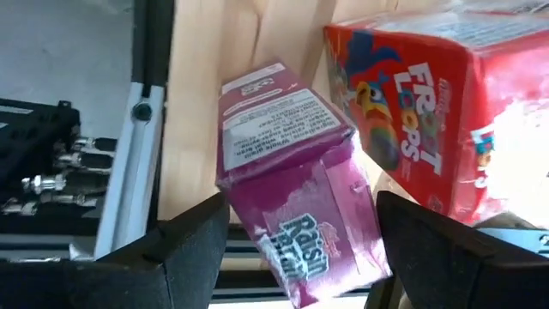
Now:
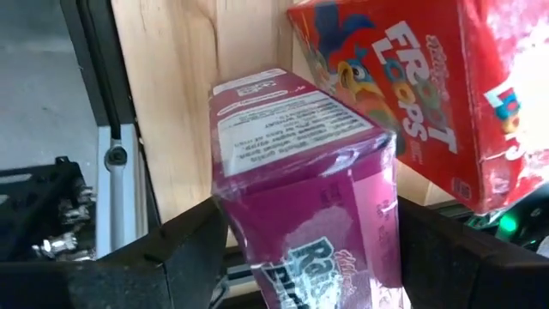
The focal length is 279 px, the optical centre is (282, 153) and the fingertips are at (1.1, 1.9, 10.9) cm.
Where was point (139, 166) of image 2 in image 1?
[159, 126]
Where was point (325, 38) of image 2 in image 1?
[353, 59]
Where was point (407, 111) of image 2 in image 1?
[408, 134]
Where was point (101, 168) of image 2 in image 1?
[127, 120]
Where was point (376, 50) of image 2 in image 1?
[396, 79]
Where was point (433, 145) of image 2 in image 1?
[422, 166]
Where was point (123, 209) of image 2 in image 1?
[138, 163]
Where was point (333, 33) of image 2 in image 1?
[362, 58]
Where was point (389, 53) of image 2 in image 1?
[406, 85]
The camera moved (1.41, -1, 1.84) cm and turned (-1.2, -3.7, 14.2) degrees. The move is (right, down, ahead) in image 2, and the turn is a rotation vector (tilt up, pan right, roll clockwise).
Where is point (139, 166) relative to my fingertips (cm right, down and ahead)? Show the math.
In image 1: (159, 126)
Lens distortion: small
Without the rotation = (159, 126) rotated by (1.2, 3.7, -14.2) degrees = (176, 149)
Disparity in x = 176 - 139 = 37 px
Pixels from centre = 176 - 282 = -106 px
Depth = (focal length × move right - pixels from centre × move ahead) / disparity = (279 × 1.41 - (-106) × 1.84) / 37 = (393.39 - (-195.04)) / 37 = 588.43 / 37 = 15.9 cm
Right of the camera = (x - centre x) × depth / focal length = (139 - 282) × 15.9 / 279 = -8.1 cm
Down from the camera = (y - centre y) × depth / focal length = (166 - 153) × 15.9 / 279 = 0.7 cm
Offset = (right, down, depth) - fingertips = (-8.1, 0.7, 15.9) - (1.1, 1.9, 10.9) = (-9.2, -1.2, 5.0) cm
Would the fingertips close on that exact spot? no
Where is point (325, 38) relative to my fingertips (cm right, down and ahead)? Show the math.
In image 1: (353, 59)
Lens distortion: small
Without the rotation = (353, 59) rotated by (1.2, 3.7, -14.2) degrees = (346, 34)
Disparity in x = 346 - 325 = 21 px
Pixels from centre = 346 - 282 = 64 px
Depth = (focal length × move right - pixels from centre × move ahead) / disparity = (279 × 1.41 - 64 × 1.84) / 21 = (393.39 - 117.76) / 21 = 275.63 / 21 = 13.1 cm
Right of the camera = (x - centre x) × depth / focal length = (325 - 282) × 13.1 / 279 = 2.0 cm
Down from the camera = (y - centre y) × depth / focal length = (38 - 153) × 13.1 / 279 = -5.4 cm
Offset = (right, down, depth) - fingertips = (2.0, -5.4, 13.1) - (1.1, 1.9, 10.9) = (0.9, -7.3, 2.2) cm
Would the fingertips close on that exact spot? no
